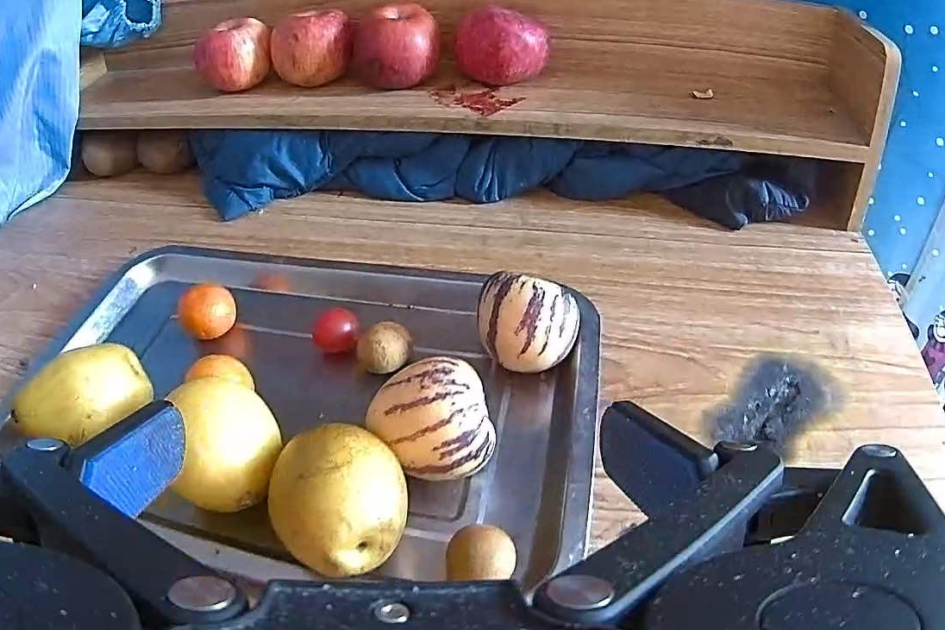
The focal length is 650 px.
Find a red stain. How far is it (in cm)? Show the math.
Position in the image: (482, 102)
Endpoints: (432, 98), (515, 105)
Size in the image = √((515 - 432)² + (105 - 98)²) = 83 px
Actual size ≈ 5.9 cm
Distance = focal length × actual size / size in the image = 650 × 5.9 / 83 = 46.2 cm
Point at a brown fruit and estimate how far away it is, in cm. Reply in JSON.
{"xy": [478, 550], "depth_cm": 21.5}
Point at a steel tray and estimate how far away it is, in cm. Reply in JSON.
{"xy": [530, 492], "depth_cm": 25.7}
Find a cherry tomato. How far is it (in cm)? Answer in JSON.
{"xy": [334, 332], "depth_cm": 33.4}
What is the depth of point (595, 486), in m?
0.253
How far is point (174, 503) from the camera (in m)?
0.264
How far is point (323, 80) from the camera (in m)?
0.476
